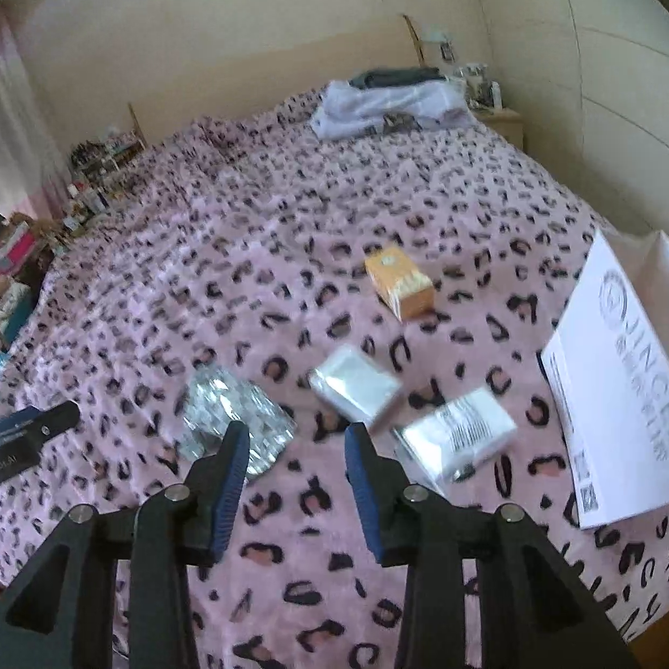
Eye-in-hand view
Of the label at column 460, row 436 and the orange box at column 401, row 283, the one sitting further away is the orange box.
Looking through the camera, the white pouch at column 353, row 385 is about 0.320 m away.
The breadth of the white pouch at column 353, row 385 is about 0.082 m.
The distance between the camera and the crumpled silver foil packet at column 235, row 409 comes out to 0.337 m.
